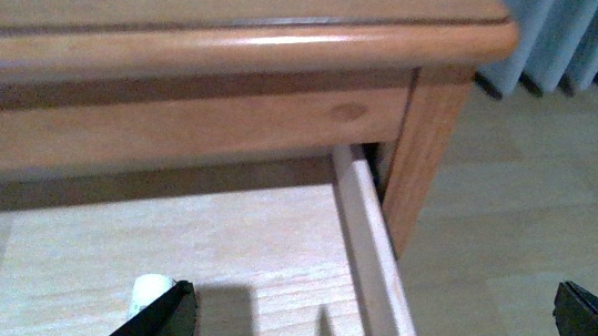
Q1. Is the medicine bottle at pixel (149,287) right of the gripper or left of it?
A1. Left

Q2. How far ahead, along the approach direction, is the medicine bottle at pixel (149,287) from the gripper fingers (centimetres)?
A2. Approx. 16.2 cm

